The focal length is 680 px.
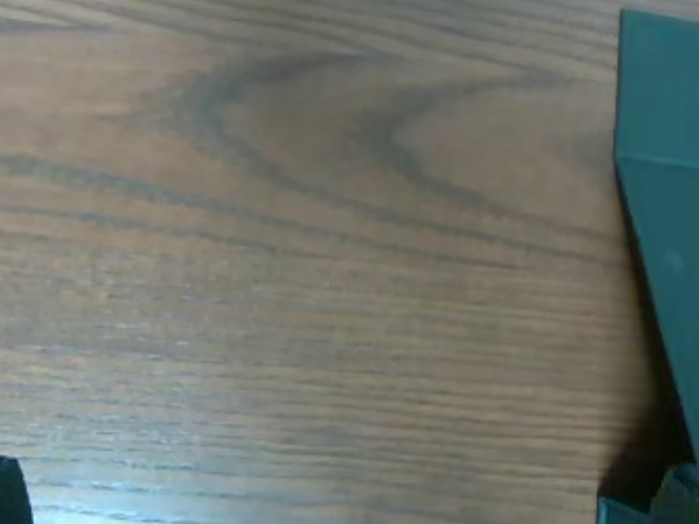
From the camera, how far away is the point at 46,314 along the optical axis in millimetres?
289

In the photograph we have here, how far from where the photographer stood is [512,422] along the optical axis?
31.9cm

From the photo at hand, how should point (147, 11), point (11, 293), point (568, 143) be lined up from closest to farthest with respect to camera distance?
1. point (11, 293)
2. point (147, 11)
3. point (568, 143)

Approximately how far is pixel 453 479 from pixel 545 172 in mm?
153

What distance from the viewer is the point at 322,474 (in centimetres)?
30.2

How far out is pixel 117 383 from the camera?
29.1cm

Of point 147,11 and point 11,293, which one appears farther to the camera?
point 147,11

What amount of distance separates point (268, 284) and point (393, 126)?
96 millimetres

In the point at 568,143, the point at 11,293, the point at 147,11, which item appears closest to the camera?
the point at 11,293

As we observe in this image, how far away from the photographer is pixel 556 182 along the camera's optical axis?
33.4 centimetres

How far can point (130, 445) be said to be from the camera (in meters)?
0.29

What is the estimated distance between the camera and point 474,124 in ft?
1.08

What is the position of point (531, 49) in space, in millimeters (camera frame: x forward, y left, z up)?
(338, -90, 106)

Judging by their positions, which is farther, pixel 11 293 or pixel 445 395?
pixel 445 395

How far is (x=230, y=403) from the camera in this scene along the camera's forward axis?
298 mm

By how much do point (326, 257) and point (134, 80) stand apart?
0.390ft

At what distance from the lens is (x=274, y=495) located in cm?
29.8

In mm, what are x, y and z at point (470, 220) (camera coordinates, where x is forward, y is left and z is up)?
(325, -57, 20)

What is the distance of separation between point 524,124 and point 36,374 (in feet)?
0.83

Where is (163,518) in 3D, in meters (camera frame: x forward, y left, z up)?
(0.289, 0.080, -0.110)

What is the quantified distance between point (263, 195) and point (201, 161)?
3.2 centimetres

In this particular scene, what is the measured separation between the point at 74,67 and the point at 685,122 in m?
0.30
